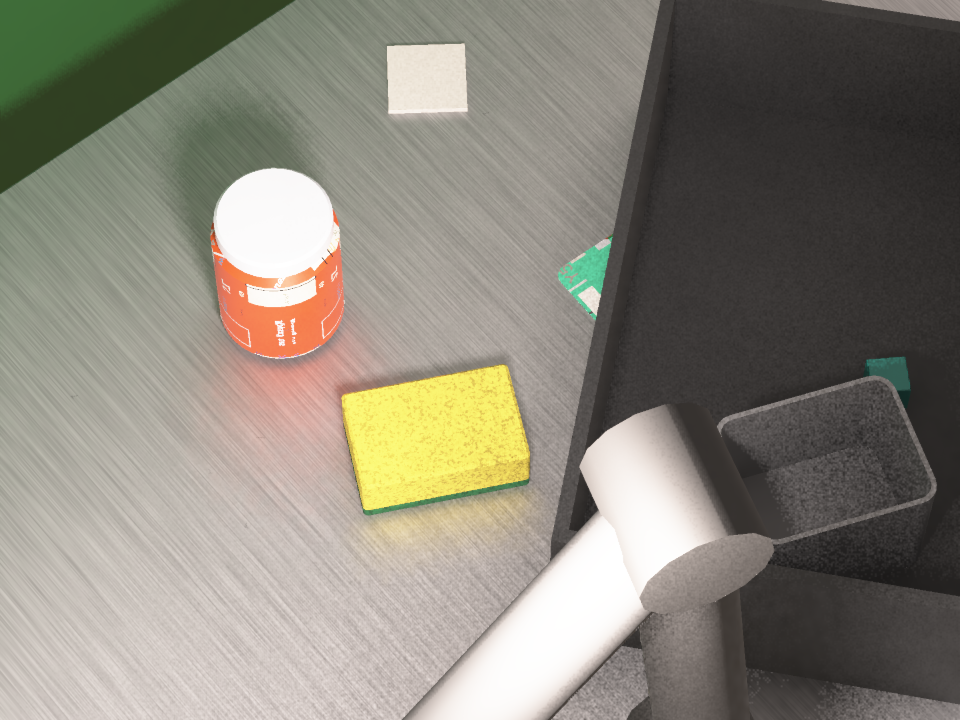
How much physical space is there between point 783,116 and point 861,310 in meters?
0.153

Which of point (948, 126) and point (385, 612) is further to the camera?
point (948, 126)

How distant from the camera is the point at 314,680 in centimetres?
191.5

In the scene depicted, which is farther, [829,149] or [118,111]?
[118,111]

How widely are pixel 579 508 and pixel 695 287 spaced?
0.213 meters

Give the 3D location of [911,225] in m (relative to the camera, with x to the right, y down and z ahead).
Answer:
(0.274, -0.085, 2.071)

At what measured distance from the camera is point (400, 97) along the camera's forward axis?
211.9cm

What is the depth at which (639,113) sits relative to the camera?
77.64 inches

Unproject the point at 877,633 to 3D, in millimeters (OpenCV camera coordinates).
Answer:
(225, 155, 1848)

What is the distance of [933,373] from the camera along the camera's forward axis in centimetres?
201.6

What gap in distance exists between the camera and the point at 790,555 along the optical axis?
188.1cm

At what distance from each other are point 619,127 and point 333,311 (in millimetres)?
241

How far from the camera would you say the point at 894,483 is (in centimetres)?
196.1

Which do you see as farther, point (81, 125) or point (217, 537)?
point (81, 125)

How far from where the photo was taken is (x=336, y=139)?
2.107 meters

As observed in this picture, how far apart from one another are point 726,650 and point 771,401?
0.482 meters

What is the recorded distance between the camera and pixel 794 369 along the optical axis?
2.017m
